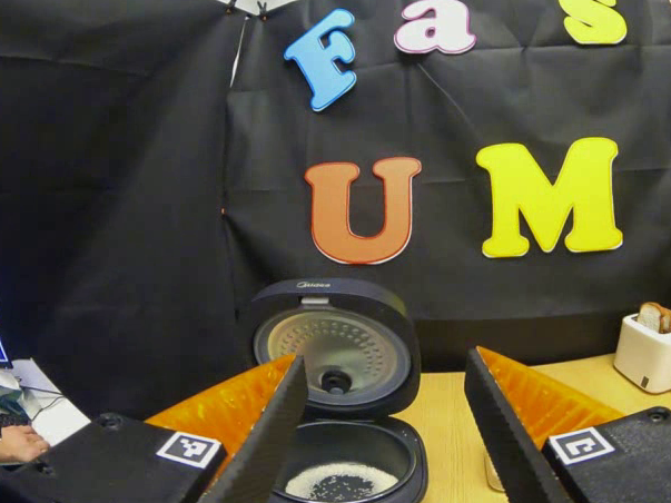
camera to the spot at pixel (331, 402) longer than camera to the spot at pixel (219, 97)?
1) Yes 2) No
2
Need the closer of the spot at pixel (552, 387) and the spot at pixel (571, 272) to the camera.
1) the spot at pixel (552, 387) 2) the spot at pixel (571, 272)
1
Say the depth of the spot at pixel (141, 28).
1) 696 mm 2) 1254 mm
1
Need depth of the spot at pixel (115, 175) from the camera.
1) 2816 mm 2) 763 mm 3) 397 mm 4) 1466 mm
2
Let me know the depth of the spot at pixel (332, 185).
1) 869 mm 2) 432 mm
1
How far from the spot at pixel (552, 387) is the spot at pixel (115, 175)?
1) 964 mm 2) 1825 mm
1
